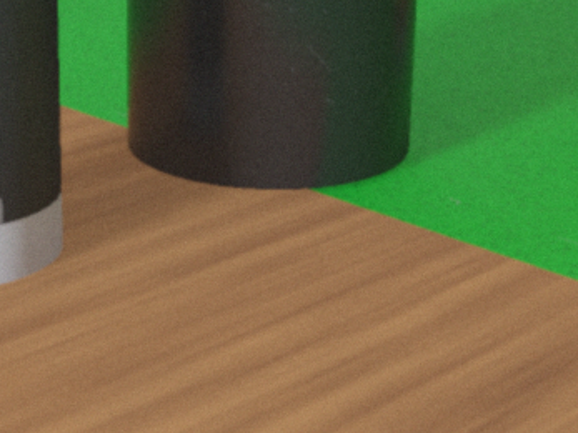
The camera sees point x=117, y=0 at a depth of 65.6 centimeters.
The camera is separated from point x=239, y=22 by 42.9 centimeters.
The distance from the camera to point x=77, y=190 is 44.1 centimeters.
